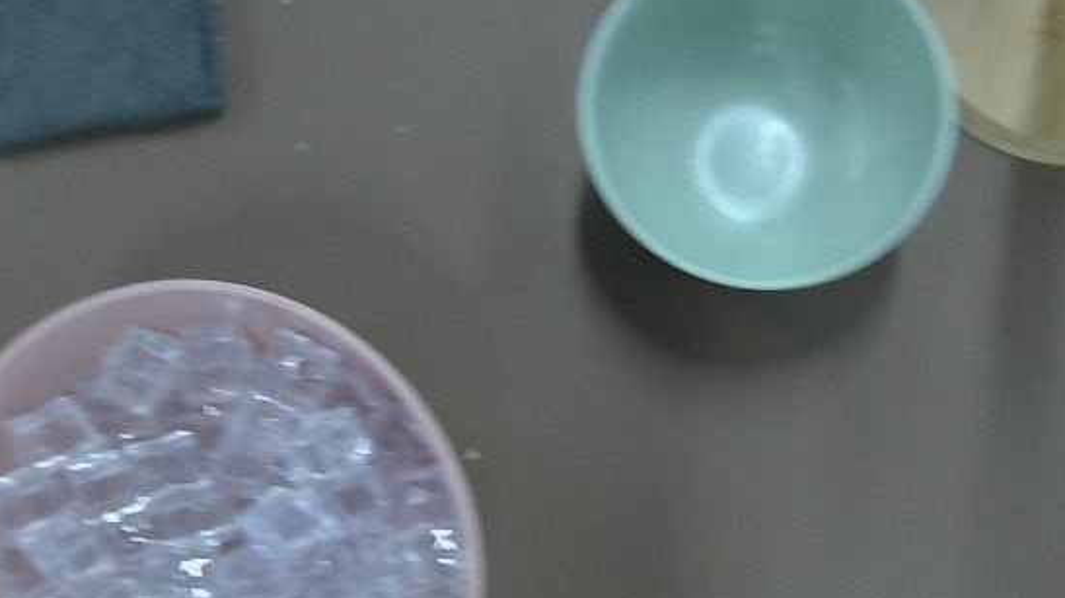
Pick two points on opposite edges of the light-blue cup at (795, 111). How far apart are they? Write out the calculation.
True size ≈ 13.6 cm
Edge pixels: (577, 111), (956, 111)
Size in the image = 956 - 577 = 379 px
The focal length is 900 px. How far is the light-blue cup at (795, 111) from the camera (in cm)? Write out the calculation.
Distance = focal length * true size / size in the image = 900 * 13.6 / 379 = 32.3 cm
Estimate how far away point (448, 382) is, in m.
0.359
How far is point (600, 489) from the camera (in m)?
0.352
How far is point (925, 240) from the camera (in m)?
0.353
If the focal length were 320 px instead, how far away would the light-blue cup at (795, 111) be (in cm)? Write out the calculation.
Distance = focal length * true size / size in the image = 320 * 13.6 / 379 = 11.5 cm
